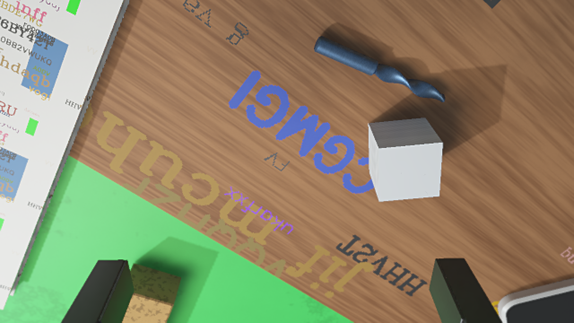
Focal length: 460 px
viewer distance to the spot at pixel column 221, row 270 (centimetres): 26.7
the spot at pixel column 180, row 312 observed depth (centimetres): 28.3
d(the cube near column 404, row 159, the box near column 151, row 295) (centimetres): 15.4
